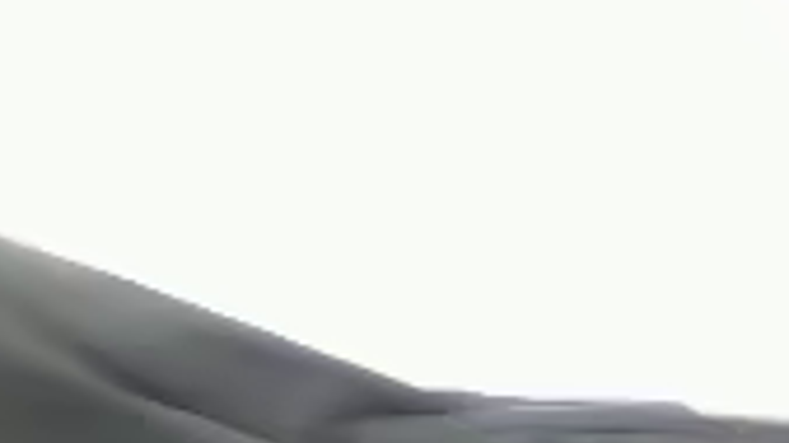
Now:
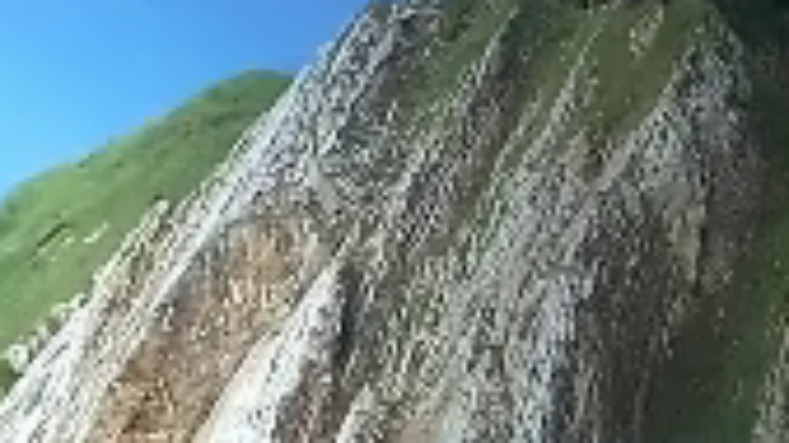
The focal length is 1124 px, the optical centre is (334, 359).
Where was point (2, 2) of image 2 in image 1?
out of view
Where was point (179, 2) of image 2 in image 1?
out of view
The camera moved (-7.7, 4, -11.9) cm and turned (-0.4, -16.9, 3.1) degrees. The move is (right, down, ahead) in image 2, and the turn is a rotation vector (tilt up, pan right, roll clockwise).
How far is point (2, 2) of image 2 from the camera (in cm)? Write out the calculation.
In image 1: out of view, so can't triangulate
Estimated depth ≈ 46.2 cm
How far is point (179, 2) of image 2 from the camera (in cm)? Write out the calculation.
In image 1: out of view, so can't triangulate
Estimated depth ≈ 48.0 cm
